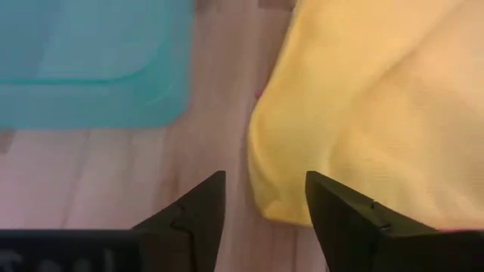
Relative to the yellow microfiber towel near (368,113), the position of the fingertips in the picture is lower.
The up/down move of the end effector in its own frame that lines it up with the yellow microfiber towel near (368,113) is 0.022 m up.
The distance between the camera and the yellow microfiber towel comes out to 0.129 m.
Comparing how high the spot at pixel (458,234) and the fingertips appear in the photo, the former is lower.
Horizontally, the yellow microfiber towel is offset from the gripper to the right.
